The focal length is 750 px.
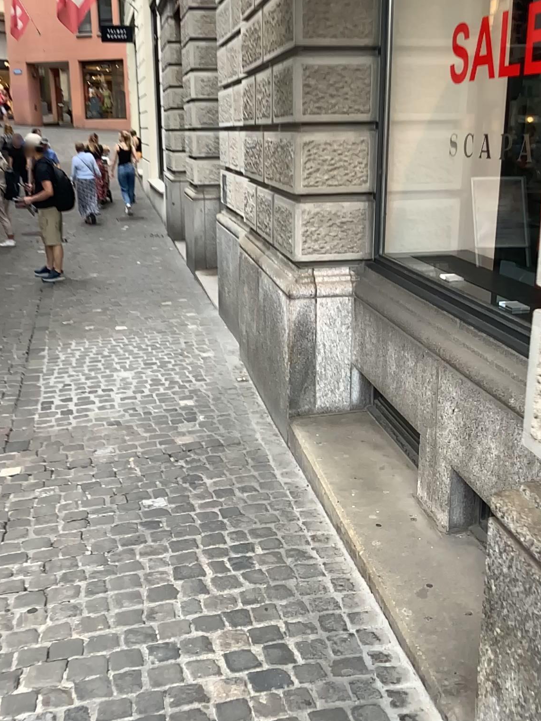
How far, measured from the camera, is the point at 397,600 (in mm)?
2330

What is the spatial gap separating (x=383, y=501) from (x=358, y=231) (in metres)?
1.33

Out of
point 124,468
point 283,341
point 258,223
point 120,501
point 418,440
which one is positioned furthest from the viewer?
point 258,223

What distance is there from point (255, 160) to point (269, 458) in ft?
5.43

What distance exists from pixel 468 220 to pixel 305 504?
5.52 ft

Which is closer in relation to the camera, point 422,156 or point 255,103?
point 422,156

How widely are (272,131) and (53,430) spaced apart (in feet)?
6.36

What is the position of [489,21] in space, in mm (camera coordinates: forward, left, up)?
(2463, -725, 1121)

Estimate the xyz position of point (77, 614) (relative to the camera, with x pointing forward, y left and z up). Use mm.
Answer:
(2357, 596, -784)

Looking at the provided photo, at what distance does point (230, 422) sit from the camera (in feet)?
13.4

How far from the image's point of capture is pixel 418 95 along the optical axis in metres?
3.48

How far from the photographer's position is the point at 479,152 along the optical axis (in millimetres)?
3654

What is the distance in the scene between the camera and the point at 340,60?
10.8 ft

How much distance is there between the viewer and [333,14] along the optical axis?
325cm

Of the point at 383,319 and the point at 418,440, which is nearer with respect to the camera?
the point at 418,440

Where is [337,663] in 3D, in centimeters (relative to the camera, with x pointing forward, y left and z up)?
(211, -18, -83)

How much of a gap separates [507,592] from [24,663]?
1353 millimetres

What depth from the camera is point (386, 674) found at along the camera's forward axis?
2.06 m

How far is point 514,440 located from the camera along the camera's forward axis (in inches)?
87.4

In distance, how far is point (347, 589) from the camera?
97.5 inches

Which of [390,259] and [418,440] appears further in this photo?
[390,259]

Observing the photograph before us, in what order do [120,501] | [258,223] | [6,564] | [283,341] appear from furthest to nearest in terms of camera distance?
[258,223] → [283,341] → [120,501] → [6,564]

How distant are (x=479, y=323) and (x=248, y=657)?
1.32 meters
